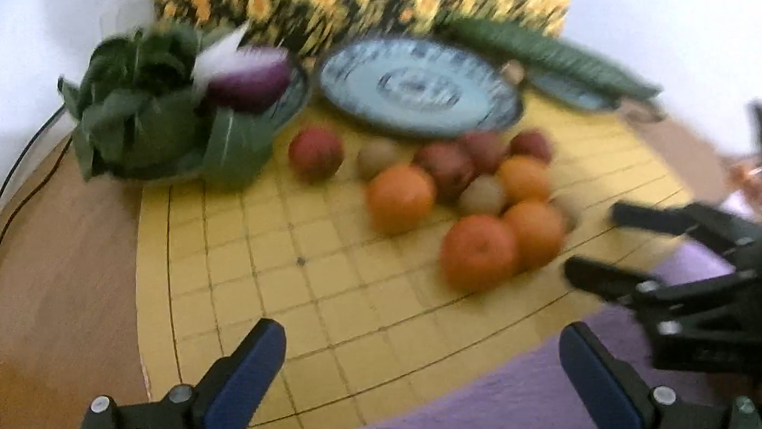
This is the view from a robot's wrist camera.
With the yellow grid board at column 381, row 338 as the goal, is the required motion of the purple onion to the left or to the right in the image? right
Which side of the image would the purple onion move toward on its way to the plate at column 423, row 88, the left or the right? right
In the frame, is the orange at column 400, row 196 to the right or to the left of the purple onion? right
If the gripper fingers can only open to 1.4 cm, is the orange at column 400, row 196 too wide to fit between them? yep
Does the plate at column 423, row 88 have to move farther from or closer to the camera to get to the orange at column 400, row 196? closer
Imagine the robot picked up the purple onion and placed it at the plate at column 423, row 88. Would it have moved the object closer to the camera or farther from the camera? farther
